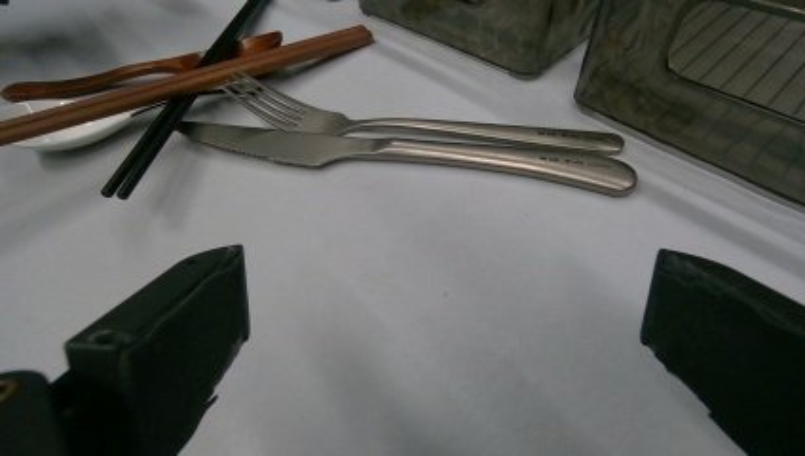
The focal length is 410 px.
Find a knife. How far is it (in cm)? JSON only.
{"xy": [581, 170], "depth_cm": 17.1}
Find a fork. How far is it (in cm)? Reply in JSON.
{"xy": [291, 116], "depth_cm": 21.7}
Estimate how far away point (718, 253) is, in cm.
14.5
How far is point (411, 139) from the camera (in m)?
0.199
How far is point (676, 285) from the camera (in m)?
0.078
